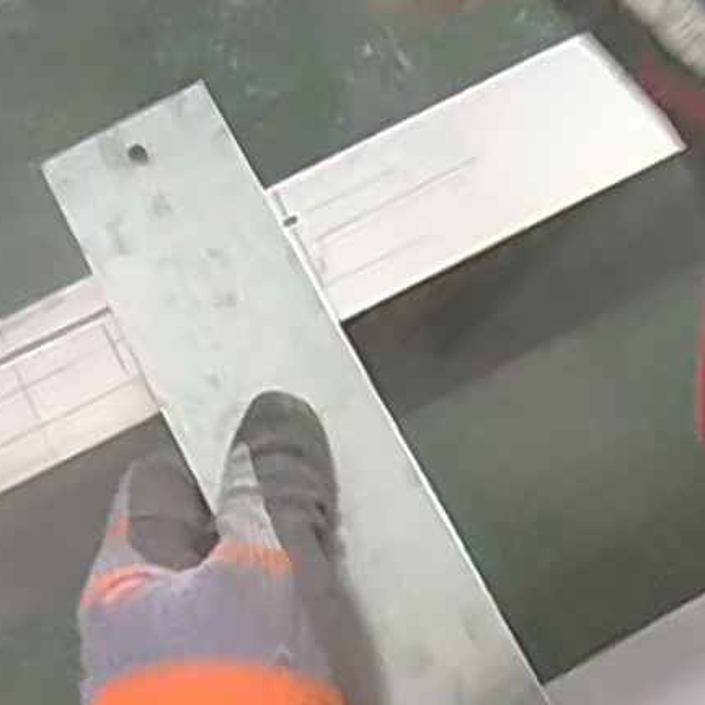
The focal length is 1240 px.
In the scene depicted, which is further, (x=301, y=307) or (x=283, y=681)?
(x=301, y=307)

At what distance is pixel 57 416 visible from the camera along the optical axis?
371mm

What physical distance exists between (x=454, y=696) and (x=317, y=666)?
6.2 centimetres

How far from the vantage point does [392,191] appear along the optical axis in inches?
15.08

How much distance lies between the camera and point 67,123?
751mm

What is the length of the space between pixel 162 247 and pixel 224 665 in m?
0.144

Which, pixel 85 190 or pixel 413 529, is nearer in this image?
pixel 413 529

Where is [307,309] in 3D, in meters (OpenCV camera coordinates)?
(-0.013, -0.013, 0.369)

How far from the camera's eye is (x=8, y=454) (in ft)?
1.210

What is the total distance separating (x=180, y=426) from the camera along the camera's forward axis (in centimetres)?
36.4

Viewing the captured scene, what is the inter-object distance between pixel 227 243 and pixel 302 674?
0.475ft

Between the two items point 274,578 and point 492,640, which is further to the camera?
point 492,640

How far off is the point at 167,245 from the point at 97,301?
0.027 metres

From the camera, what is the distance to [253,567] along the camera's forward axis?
297 mm

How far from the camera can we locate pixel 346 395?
35.9 cm

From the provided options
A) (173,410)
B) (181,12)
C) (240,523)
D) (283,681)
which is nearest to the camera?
(283,681)

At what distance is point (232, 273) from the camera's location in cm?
37.4

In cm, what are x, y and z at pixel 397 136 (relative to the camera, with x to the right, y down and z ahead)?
(1.4, -6.8, 39.1)

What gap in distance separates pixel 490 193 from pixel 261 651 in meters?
0.161

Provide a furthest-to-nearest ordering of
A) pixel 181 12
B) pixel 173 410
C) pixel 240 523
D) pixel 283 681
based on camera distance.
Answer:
1. pixel 181 12
2. pixel 173 410
3. pixel 240 523
4. pixel 283 681

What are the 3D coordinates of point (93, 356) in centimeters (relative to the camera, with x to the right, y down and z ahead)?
(-7.8, 0.1, 37.5)

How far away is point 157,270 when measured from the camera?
37.7 centimetres

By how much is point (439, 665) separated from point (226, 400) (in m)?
0.098
